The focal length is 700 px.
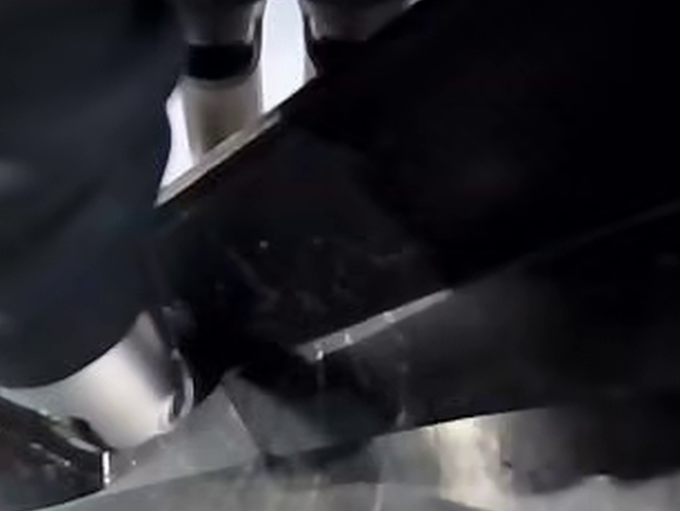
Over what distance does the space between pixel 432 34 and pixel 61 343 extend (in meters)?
0.061

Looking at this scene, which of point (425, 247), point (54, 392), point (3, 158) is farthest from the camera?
point (425, 247)

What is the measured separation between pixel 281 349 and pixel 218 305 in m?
0.016

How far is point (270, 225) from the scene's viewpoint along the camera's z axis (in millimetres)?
119

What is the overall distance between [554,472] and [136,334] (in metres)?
0.060

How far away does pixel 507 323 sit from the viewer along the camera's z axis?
0.367 feet

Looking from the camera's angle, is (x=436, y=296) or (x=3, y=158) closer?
(x=3, y=158)

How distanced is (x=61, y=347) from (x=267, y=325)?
5.4 centimetres

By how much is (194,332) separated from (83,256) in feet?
0.210

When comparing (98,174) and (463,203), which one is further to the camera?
(463,203)

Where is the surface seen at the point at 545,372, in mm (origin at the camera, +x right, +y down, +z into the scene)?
(29, 17, 103)

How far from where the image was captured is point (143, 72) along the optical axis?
65mm

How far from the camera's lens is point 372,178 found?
111 millimetres

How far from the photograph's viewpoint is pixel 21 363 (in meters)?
0.086

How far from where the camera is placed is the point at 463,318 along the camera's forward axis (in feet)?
0.386

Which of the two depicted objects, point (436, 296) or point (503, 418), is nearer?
point (503, 418)

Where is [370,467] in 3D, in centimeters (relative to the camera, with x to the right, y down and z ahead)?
(0.5, 3.4, 11.0)

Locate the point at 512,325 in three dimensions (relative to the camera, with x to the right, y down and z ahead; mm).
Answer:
(26, 11, 111)

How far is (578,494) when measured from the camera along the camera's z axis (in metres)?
0.088

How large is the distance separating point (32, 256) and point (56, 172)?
0.012m

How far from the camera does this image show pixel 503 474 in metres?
0.096

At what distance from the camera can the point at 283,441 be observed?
0.126m

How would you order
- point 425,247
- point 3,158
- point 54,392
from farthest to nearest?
point 425,247
point 54,392
point 3,158
